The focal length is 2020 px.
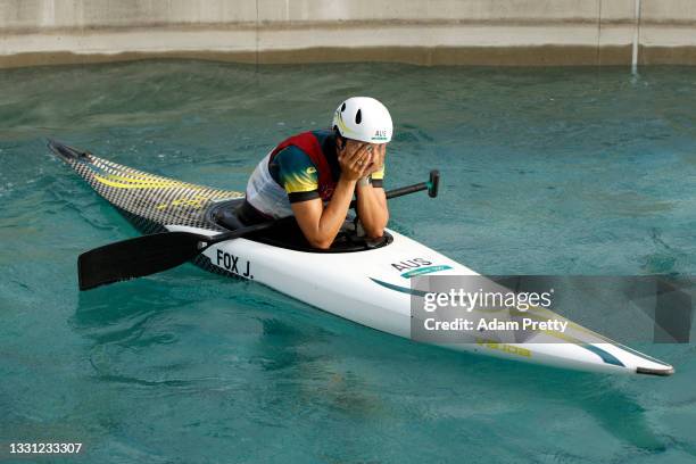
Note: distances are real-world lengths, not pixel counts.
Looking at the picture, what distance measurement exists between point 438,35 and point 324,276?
11.7m

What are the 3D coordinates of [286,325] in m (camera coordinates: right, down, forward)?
(-0.34, 0.51, 10.94)

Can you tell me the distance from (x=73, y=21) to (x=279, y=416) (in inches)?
508

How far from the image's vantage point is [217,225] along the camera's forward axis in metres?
11.9

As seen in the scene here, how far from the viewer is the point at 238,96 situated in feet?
67.1

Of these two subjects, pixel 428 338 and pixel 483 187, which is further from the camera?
pixel 483 187

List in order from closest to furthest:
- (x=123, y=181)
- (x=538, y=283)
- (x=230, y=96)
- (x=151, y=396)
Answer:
(x=151, y=396), (x=538, y=283), (x=123, y=181), (x=230, y=96)

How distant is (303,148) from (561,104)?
9523mm

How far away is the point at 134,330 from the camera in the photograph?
11.0 meters

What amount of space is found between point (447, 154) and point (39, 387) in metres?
7.68

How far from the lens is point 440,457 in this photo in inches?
336

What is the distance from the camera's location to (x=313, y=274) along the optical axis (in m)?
10.6

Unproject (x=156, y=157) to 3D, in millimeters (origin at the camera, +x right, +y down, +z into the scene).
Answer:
(-1594, -620, 16781)

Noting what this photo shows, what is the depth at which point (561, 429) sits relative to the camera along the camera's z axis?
8891 mm

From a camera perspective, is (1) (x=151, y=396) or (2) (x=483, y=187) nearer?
(1) (x=151, y=396)

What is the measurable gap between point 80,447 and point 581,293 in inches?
154

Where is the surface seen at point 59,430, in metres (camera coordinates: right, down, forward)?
(-1.27, 0.88, 8.92)

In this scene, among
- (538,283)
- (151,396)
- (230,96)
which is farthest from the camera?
(230,96)

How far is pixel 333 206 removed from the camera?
10414 millimetres

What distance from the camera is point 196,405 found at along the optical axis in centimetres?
933

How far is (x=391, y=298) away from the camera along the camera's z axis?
33.4ft

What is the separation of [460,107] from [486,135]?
170 centimetres

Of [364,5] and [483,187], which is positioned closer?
[483,187]
